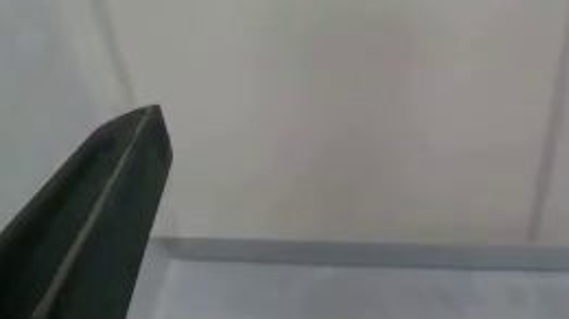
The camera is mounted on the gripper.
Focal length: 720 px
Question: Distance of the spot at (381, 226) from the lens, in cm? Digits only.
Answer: 72.1

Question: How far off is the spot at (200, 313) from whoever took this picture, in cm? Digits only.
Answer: 80.7

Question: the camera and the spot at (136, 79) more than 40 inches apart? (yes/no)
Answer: No.

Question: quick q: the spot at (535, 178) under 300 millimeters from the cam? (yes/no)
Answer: No.

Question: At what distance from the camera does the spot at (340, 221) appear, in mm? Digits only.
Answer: 727

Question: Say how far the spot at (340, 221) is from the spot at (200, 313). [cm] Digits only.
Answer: 19.9

